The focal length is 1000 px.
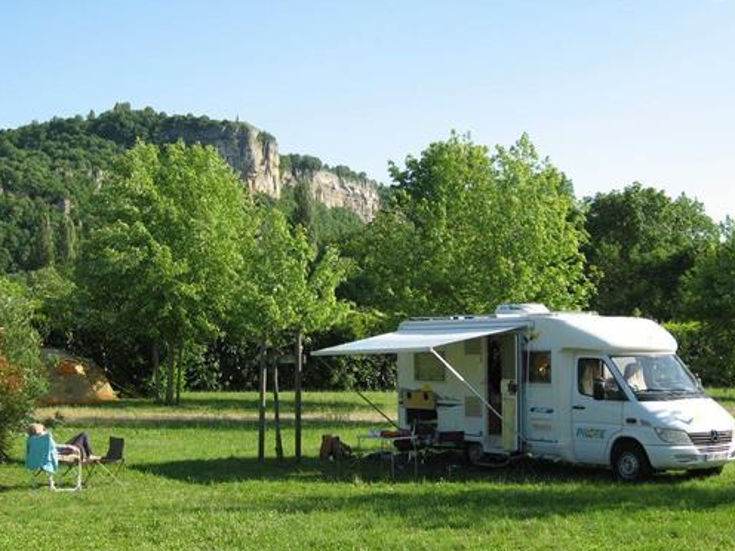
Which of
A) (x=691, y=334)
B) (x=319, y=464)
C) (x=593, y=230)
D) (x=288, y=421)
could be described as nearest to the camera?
(x=319, y=464)

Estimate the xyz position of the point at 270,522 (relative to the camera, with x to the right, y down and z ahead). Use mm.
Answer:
(-1058, 2690, 10806)

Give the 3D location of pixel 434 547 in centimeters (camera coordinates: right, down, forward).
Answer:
(63, 255, 934)

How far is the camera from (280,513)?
37.7ft

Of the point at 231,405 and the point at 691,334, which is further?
the point at 691,334

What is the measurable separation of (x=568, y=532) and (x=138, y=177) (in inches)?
955

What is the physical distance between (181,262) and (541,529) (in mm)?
21115

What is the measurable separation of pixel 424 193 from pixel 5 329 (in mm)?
19075

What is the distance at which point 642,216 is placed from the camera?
57.7 metres

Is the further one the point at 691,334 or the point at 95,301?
the point at 691,334

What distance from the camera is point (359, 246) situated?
109ft

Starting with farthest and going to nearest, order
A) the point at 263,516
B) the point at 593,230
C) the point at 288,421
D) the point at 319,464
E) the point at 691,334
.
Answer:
the point at 593,230
the point at 691,334
the point at 288,421
the point at 319,464
the point at 263,516

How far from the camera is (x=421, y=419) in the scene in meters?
17.5

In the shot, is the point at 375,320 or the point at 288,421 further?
the point at 375,320

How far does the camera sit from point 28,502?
488 inches

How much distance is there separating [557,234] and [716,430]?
1336cm

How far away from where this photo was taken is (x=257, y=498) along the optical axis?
1274 centimetres

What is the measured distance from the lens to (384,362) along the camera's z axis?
131 ft

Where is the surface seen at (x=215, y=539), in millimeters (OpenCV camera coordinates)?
(-1498, 2610, 9765)

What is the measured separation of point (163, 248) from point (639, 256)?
104 feet

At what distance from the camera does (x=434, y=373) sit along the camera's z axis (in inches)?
691

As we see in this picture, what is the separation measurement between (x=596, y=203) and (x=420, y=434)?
45397 mm

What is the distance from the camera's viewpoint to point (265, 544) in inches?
375
